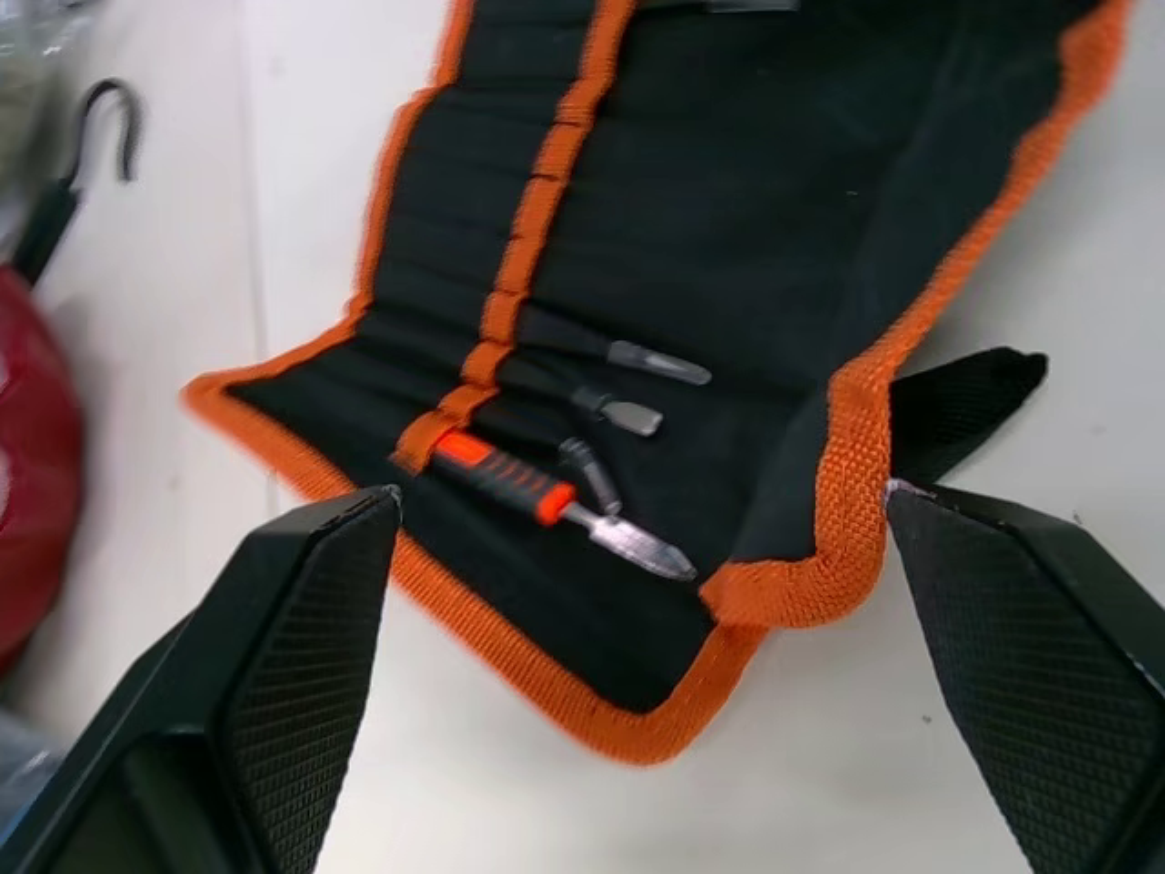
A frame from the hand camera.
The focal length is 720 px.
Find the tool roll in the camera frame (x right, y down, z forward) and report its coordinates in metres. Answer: (0.016, -0.062, 0.192)
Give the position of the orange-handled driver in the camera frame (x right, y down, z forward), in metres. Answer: (-0.028, 0.008, 0.188)
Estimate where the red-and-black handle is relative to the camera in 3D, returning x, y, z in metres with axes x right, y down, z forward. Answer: (-0.016, 0.012, 0.181)
